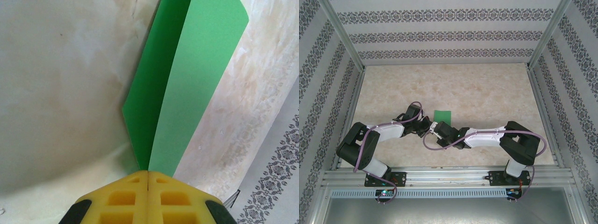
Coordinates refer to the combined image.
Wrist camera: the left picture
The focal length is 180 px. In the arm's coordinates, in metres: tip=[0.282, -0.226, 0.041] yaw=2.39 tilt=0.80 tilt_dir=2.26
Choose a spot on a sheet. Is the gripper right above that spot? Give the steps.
Sheet: at (196, 70)
Where the gripper would land: (114, 153)
Error right in the picture ≈ 0.067 m
Error up in the picture ≈ 0.038 m
Picture right, in the arm's axes = (cos(yaw), sin(yaw)) = (cos(2.39), sin(2.39)) = (-0.731, 0.683)
Picture up, in the arm's axes = (-sin(yaw), cos(yaw)) = (-0.683, -0.731)
Move = error right × picture right + error up × picture up = 0.067 × (-0.731, 0.683) + 0.038 × (-0.683, -0.731) = (-0.075, 0.018) m
Goal = tip + move = (0.282, -0.226) + (-0.075, 0.018) = (0.207, -0.208) m
Distance to move = √((-0.075)² + 0.018²) = 0.077 m
Lined up (within 0.02 m)? 0.077 ≥ 0.02, so no
